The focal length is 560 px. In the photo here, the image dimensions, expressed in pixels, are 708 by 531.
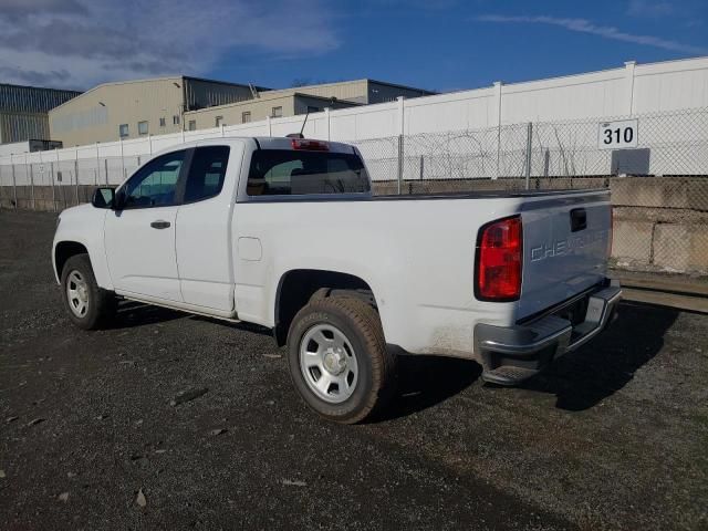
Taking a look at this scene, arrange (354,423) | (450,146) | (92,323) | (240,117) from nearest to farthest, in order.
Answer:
1. (354,423)
2. (92,323)
3. (450,146)
4. (240,117)

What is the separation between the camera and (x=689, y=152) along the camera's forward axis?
9.36m

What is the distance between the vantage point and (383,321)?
132 inches

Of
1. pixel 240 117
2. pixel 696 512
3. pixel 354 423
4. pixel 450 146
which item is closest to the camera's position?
pixel 696 512

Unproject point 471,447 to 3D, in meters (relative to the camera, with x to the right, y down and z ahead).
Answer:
(0.71, 1.10, 3.40)

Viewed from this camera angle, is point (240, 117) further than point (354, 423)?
Yes

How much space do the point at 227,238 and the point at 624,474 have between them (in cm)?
302

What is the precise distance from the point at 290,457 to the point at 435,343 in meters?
1.09

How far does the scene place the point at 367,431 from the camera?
11.8 feet

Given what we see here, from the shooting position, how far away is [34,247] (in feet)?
47.0

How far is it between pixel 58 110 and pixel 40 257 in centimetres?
4840

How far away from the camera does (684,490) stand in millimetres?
2900

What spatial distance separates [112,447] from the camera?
3.46 m

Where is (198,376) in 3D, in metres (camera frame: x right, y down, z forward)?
(-1.29, 0.92, 4.65)

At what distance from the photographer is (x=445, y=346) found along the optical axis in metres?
3.17

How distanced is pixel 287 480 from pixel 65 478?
124cm

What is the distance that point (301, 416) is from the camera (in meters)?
3.85

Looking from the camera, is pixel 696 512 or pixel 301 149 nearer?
pixel 696 512

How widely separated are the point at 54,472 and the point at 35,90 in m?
72.1

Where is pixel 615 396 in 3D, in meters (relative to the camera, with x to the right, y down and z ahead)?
(1.93, 0.97, 4.14)

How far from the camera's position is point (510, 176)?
11688 mm

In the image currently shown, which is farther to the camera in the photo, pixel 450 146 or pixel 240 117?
pixel 240 117

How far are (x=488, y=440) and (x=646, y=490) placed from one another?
891mm
